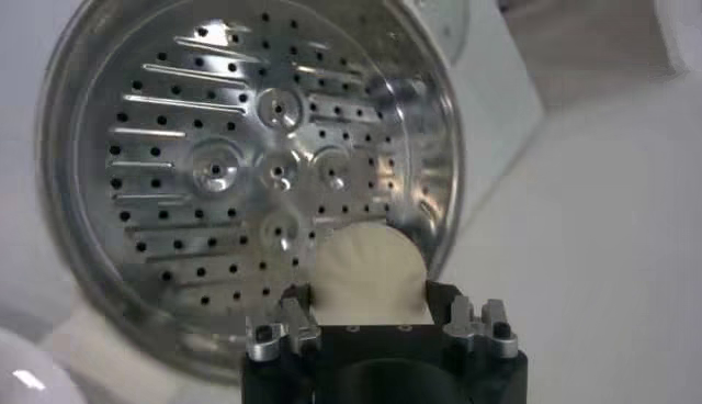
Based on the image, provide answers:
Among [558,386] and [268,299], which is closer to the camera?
[268,299]

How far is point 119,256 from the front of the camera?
25.3 centimetres

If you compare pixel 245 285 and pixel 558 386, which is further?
pixel 558 386

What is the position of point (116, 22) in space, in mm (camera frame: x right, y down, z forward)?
(-149, -117, 225)

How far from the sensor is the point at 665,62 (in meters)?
0.650

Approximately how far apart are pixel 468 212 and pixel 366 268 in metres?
0.460

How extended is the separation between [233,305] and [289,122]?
6.34 inches

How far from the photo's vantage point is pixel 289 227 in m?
0.316

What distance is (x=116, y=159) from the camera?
0.813ft

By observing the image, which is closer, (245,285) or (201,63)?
(201,63)

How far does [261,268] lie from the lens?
1.017 ft

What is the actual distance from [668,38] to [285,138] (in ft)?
2.133

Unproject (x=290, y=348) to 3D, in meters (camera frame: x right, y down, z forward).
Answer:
(-0.027, 0.059, 0.153)

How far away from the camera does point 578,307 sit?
43.1cm

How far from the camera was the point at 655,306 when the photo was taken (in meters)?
0.386

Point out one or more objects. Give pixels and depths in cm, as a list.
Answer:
- perforated tray (252, 165): 29.7 cm

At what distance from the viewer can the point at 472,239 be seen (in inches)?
24.03

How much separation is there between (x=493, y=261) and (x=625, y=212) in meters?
0.186
